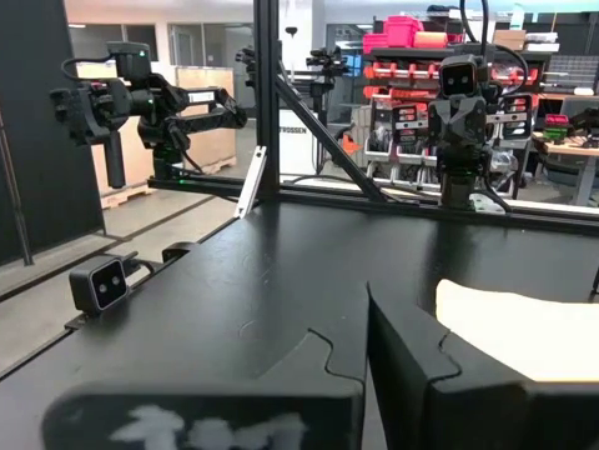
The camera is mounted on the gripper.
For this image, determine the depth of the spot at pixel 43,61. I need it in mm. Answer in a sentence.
From the viewpoint of this photo, the spot at pixel 43,61 is 2324 millimeters away.

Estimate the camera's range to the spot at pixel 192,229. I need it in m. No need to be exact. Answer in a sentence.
In camera coordinates, the spot at pixel 192,229 has a depth of 2.99 meters.

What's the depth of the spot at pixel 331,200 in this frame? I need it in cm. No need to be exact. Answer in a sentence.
Along the camera's viewing axis, the spot at pixel 331,200 is 77 centimeters out.

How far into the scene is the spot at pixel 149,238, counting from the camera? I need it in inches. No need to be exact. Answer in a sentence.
Seen from the camera, the spot at pixel 149,238 lies at a depth of 112 inches.

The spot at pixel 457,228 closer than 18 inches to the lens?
No

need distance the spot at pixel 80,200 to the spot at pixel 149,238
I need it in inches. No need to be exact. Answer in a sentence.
distance from the spot at pixel 80,200 to the spot at pixel 149,238 is roughly 19 inches

